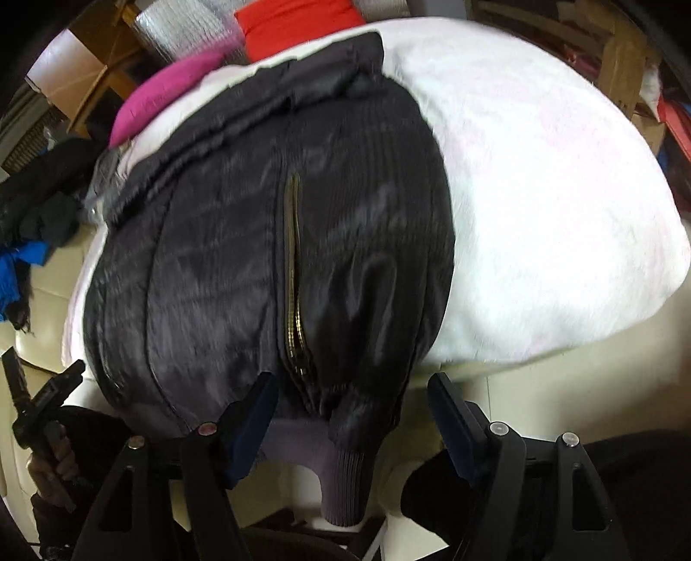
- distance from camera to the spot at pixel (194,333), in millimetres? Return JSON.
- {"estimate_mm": 145}
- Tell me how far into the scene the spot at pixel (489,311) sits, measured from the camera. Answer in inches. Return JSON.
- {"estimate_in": 4}
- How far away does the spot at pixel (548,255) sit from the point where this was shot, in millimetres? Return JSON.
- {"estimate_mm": 107}
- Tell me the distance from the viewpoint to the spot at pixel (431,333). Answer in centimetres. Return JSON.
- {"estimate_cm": 11}
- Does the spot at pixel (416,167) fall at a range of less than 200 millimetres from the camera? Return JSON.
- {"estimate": true}
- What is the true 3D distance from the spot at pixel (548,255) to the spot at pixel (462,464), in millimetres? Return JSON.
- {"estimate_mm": 108}
